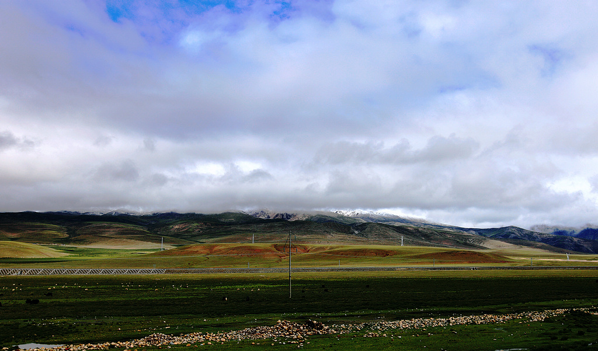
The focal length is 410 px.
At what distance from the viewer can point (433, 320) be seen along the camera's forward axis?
92.5 feet

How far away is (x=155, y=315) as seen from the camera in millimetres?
33031

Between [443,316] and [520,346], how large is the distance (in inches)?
445

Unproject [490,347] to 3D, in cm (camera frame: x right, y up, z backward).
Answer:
(912, -819, -1938)

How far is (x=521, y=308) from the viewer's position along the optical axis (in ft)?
113

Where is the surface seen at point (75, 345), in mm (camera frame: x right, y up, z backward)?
(-11553, -8790, -21078)

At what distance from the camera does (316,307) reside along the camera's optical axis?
3694 centimetres

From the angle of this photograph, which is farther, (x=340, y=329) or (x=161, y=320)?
(x=161, y=320)

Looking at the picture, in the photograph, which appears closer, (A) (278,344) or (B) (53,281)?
(A) (278,344)

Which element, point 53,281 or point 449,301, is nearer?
point 449,301

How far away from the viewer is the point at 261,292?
53.6 m

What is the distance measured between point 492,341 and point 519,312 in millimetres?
13072

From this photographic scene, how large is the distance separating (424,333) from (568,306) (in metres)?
19.5

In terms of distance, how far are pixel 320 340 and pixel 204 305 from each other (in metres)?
20.5

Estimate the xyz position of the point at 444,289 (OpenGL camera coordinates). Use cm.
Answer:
(1936, -1519, -5438)

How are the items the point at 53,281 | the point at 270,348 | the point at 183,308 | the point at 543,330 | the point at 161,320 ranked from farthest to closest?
1. the point at 53,281
2. the point at 183,308
3. the point at 161,320
4. the point at 543,330
5. the point at 270,348

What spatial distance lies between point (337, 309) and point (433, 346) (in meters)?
16.1

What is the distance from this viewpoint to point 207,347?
20.5 metres

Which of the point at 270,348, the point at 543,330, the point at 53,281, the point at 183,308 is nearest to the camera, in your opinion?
the point at 270,348

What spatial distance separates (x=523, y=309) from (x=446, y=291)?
18109mm

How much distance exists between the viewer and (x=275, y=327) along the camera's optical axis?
2603cm

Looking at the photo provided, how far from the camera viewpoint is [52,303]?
41.2m

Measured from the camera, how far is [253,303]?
4112 centimetres
